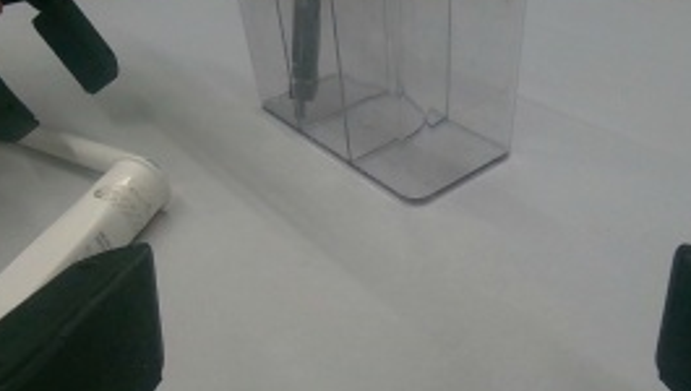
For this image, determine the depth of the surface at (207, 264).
Roughly 20.9 centimeters.
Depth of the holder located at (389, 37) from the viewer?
Roughly 19.1 centimeters from the viewpoint.
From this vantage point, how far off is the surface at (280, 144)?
Depth: 27.5 centimeters.
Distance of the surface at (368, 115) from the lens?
Close to 22.2 centimeters.
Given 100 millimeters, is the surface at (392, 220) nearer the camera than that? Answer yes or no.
no
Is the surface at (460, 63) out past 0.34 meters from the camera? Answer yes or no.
no
